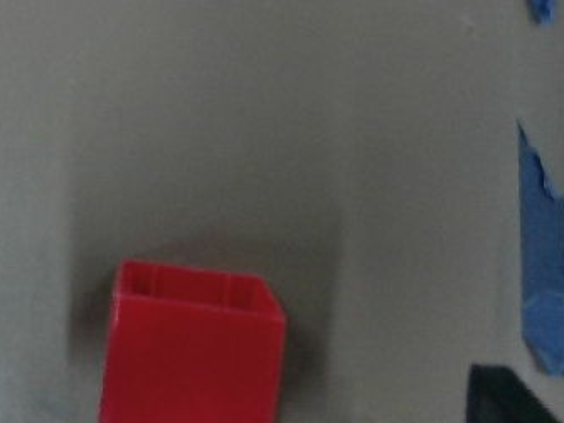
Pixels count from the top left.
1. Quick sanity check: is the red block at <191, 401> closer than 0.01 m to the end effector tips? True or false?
false
